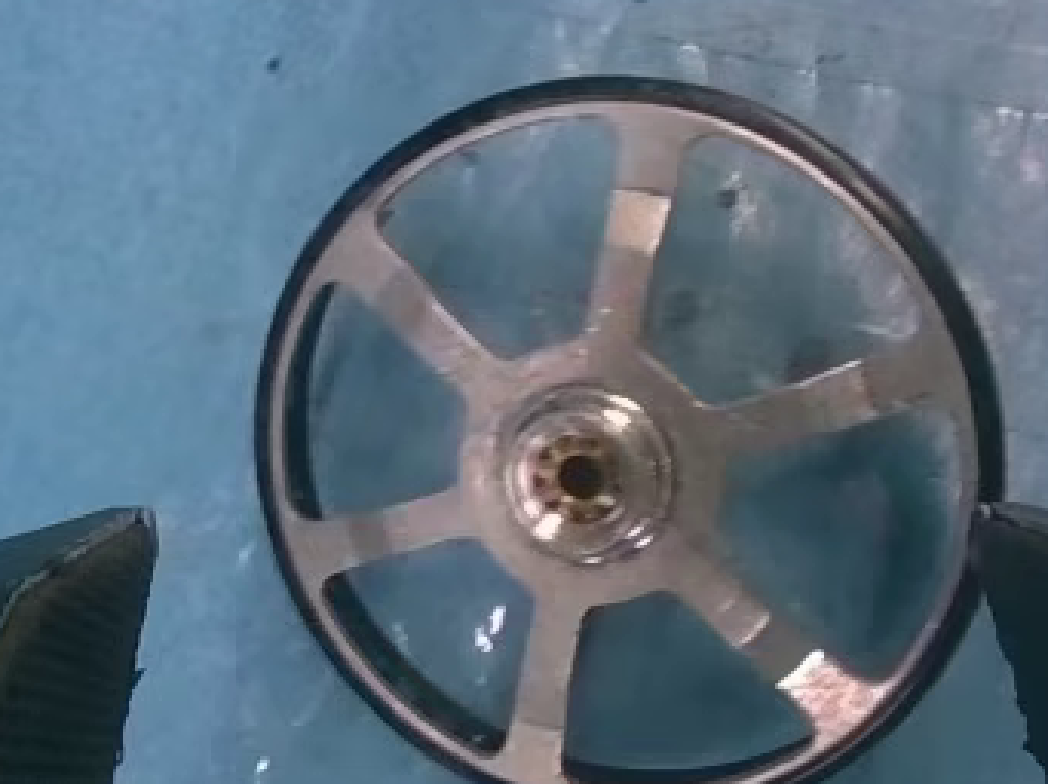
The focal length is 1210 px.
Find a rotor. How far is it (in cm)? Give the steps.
Position in the image: (635, 448)
Edges: (258, 448), (997, 448)
Apparent span = 997 − 258 = 739 px
Physical span ≈ 8.1 cm
Depth = focal length × physical span ÷ apparent span = 1210 × 8.1 ÷ 739 = 13.3 cm
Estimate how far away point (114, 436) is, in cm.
17.8
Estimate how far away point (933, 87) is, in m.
0.152
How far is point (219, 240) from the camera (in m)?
0.176
